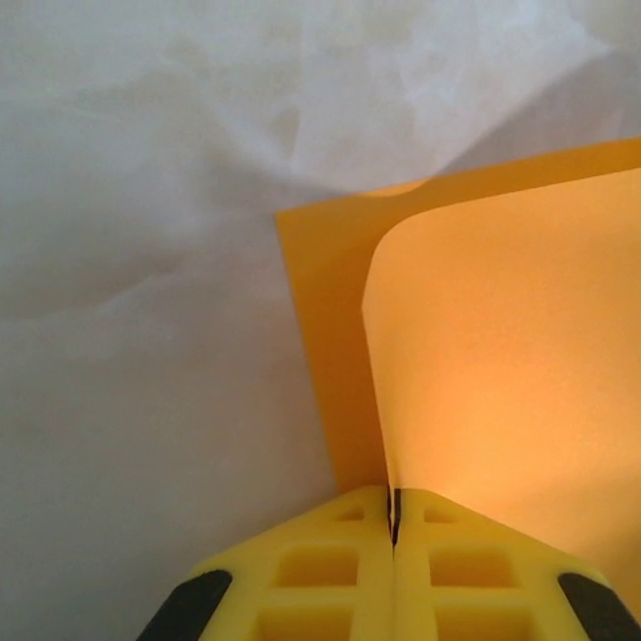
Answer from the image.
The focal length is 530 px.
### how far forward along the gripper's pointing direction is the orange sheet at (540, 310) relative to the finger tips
0.028 metres

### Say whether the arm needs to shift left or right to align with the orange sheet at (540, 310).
right

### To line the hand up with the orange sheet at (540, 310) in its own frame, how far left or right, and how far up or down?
right 0.029 metres; up 0.028 metres

